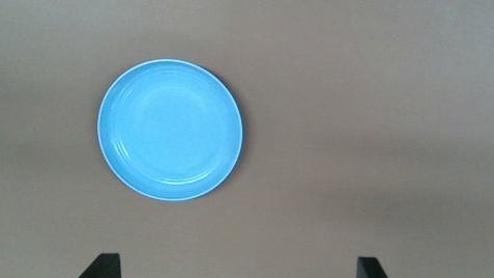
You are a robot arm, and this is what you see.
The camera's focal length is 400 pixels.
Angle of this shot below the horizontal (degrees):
76 deg
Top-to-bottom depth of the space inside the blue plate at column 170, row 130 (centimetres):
1.3 cm
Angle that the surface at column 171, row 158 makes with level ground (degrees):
1 deg
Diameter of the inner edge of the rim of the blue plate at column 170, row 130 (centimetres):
18.6 cm
